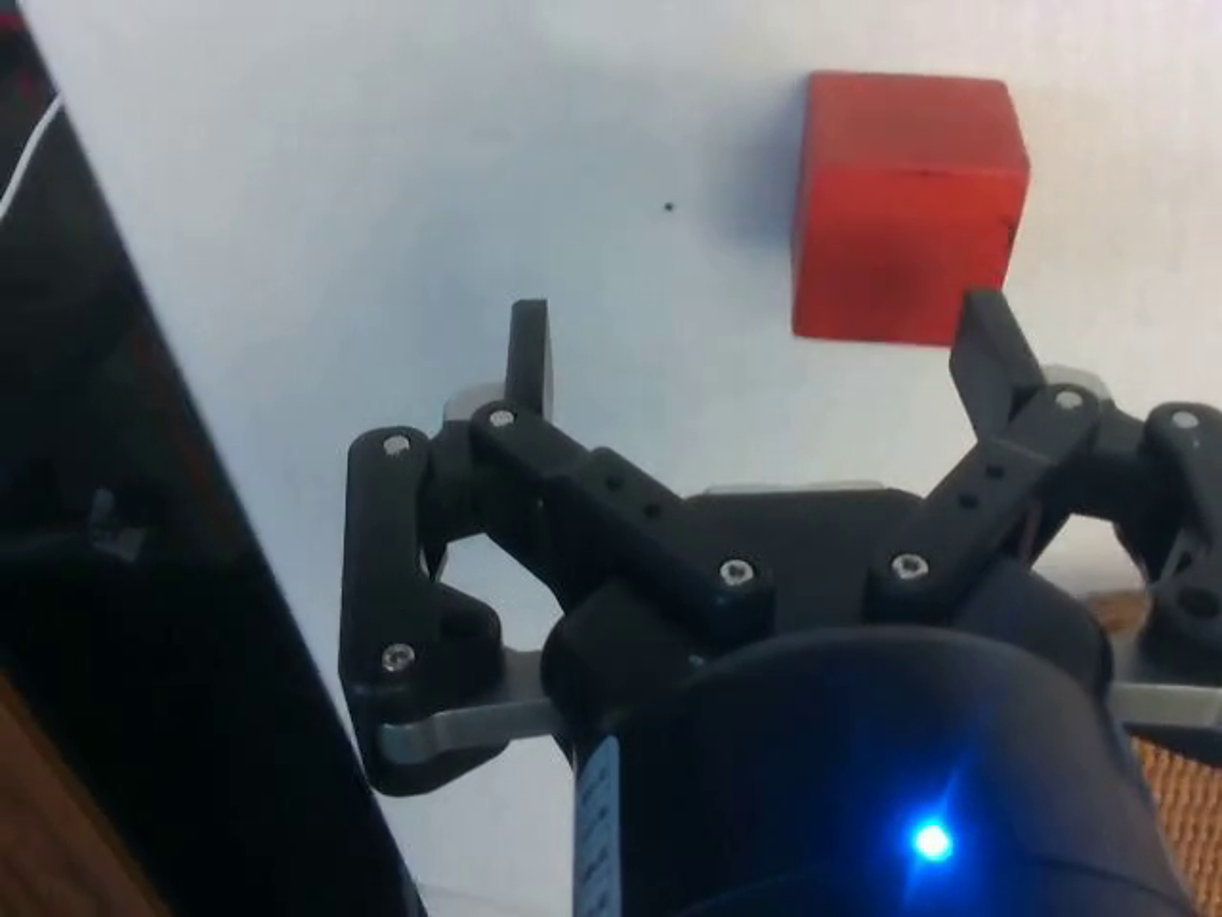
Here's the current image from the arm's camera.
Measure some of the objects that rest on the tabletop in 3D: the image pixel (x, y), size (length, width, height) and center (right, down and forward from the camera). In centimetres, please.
red cube: [911, 191], [4.8, 4.7, 5.5], [7.0, -6.3, 28.9] cm

